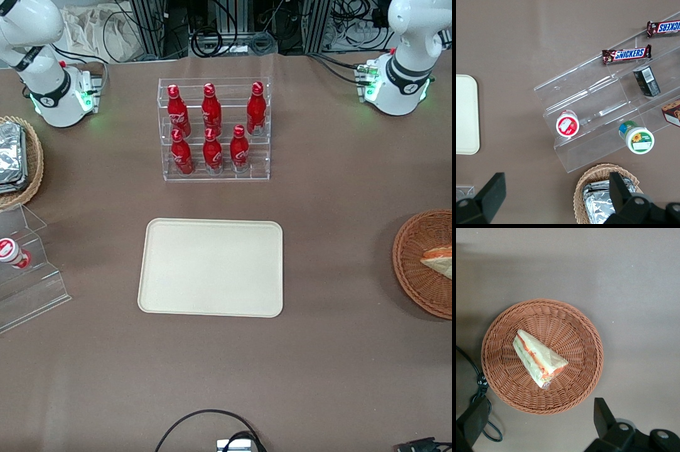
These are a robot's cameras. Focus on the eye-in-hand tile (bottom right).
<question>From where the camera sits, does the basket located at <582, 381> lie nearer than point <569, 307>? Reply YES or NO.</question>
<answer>NO</answer>
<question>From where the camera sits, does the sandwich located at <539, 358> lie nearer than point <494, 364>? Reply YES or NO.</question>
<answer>YES</answer>
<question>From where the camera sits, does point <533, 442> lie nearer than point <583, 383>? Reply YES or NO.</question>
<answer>NO</answer>
